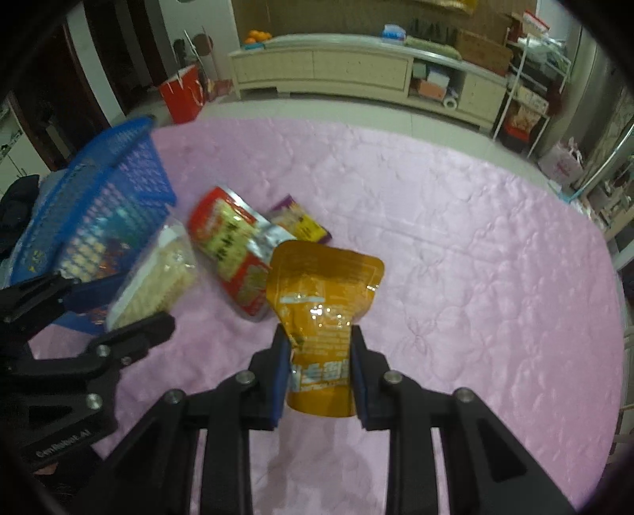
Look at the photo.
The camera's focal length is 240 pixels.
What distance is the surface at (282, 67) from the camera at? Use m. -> 1.074 m.
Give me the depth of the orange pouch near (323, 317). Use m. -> 0.107 m.
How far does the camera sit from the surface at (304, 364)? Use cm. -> 9.8 cm.
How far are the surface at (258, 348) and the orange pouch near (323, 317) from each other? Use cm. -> 12.2 cm.
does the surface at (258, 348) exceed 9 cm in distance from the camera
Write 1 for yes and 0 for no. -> 1
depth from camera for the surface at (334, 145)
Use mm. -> 327 mm.
